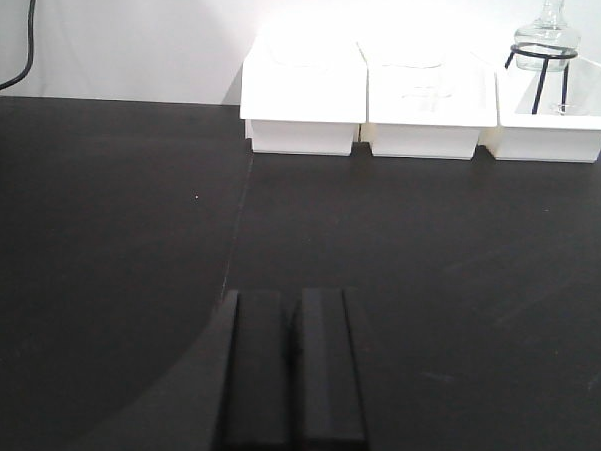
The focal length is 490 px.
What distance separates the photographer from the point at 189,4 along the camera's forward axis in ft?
2.417

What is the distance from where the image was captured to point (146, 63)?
2.567ft

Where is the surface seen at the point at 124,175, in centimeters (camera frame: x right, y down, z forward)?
(-20.2, -5.7, 56.4)

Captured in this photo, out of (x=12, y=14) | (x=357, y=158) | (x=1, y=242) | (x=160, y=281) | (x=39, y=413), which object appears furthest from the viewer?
(x=12, y=14)

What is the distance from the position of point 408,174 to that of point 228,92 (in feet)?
1.193

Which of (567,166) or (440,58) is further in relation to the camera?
(440,58)

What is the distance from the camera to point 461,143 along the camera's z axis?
24.66 inches

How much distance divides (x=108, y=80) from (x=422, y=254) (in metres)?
0.608

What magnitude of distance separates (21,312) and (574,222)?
1.658 feet

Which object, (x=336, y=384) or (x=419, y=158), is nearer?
(x=336, y=384)

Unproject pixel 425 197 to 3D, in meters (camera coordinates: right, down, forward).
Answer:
(0.137, -0.031, 0.546)

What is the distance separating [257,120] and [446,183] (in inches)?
9.42

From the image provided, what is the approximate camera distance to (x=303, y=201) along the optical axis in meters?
0.526

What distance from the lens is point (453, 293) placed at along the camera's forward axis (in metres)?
0.400

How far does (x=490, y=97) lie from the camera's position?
0.605 meters

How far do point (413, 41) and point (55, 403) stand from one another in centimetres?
68.9

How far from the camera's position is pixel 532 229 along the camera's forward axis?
494 millimetres

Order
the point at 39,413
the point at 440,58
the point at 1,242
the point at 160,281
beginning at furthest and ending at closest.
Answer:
the point at 440,58 → the point at 1,242 → the point at 160,281 → the point at 39,413

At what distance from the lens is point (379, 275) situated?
416mm

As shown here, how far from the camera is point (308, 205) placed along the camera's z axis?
519 millimetres

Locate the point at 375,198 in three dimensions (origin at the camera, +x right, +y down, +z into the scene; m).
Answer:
(0.081, -0.029, 0.539)

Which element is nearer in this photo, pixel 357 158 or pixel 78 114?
pixel 357 158

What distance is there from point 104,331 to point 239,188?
240mm
